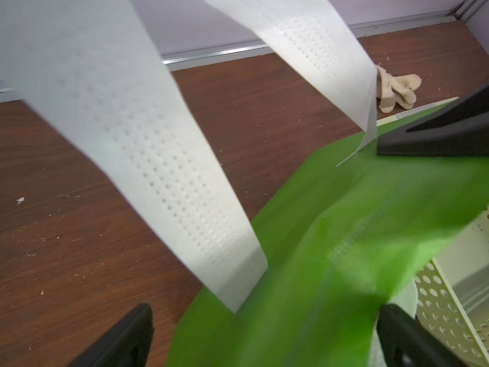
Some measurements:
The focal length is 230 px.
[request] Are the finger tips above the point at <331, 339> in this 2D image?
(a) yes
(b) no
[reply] a
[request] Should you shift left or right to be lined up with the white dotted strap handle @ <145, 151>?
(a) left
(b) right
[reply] a
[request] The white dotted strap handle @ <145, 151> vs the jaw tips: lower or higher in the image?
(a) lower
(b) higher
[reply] b
